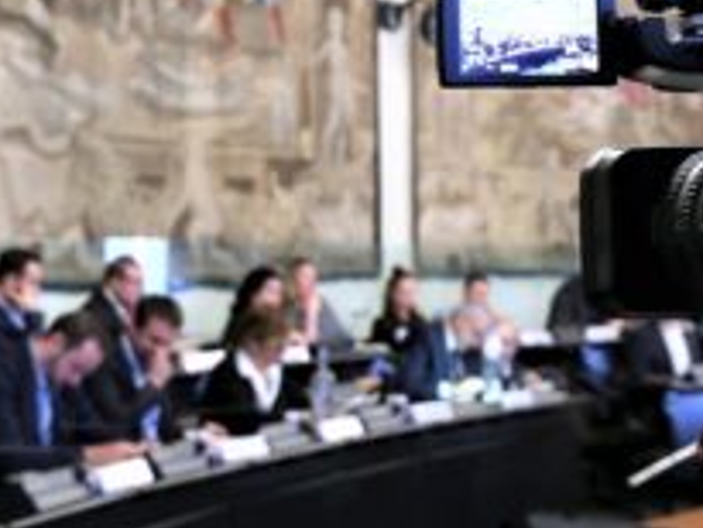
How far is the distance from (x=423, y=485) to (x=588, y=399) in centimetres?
240

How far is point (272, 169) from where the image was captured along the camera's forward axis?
9.30 meters

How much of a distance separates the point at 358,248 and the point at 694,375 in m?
2.49

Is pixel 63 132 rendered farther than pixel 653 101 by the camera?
No

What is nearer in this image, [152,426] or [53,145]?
[152,426]

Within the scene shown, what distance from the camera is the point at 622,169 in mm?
1378

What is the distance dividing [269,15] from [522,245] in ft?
10.4

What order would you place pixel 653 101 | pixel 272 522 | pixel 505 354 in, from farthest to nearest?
pixel 653 101, pixel 505 354, pixel 272 522

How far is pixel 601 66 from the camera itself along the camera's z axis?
136 cm

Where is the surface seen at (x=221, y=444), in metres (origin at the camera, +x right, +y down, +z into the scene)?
(-0.40, 0.56, 4.61)

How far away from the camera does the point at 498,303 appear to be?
36.9 feet

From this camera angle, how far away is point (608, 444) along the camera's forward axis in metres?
8.10

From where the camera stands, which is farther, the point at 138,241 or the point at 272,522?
the point at 138,241

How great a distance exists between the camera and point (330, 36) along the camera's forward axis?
9.76m

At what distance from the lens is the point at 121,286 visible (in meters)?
6.43

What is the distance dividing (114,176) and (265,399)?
2.80 metres

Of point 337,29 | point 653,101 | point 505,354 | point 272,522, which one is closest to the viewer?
point 272,522

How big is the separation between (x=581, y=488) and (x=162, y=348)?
2.32 metres

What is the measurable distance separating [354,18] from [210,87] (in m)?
1.51

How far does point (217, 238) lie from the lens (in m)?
8.88

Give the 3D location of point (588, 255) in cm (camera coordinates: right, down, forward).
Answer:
(22, -1, 139)

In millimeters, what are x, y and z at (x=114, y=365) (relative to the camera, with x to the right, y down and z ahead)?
(-885, 377, 5548)

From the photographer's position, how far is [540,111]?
1172cm
